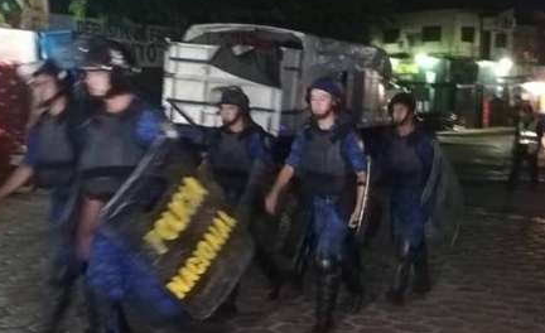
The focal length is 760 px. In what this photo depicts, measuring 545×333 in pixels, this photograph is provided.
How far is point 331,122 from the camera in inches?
206

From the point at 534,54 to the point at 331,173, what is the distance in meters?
44.5

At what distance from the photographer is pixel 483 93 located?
41.8m

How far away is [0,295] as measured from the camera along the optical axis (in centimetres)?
626

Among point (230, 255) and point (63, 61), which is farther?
point (63, 61)

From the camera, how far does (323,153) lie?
17.1 feet

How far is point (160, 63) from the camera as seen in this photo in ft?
54.3

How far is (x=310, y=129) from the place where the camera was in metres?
5.30

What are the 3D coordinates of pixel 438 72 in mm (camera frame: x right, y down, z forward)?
(8816, -4998, 40251)

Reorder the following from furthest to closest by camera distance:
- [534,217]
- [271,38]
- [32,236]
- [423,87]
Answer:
[423,87], [271,38], [534,217], [32,236]

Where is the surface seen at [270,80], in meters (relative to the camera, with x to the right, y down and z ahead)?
(-0.03, -1.46, 12.91)

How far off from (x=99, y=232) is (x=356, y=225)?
2038mm

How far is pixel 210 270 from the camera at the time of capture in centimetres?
409

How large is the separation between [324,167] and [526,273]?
342 cm

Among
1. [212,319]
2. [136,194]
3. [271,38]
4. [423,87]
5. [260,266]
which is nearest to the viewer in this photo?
[136,194]

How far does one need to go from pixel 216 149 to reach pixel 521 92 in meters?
40.3

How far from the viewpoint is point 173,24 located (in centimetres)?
1606

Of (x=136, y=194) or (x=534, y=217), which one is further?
(x=534, y=217)

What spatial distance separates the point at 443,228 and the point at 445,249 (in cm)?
197

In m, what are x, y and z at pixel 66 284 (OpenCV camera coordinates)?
(-1.27, 0.73, 4.77)

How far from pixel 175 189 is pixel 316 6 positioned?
597 inches

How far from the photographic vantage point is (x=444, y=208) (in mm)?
6624

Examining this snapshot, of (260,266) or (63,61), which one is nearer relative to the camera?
(63,61)
